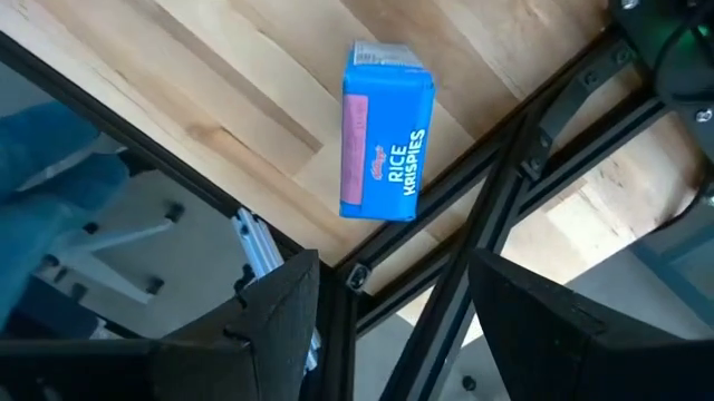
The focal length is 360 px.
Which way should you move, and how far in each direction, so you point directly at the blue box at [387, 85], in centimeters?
left by 0.1cm, up by 4.8cm

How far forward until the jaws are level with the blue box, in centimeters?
around 7.0cm

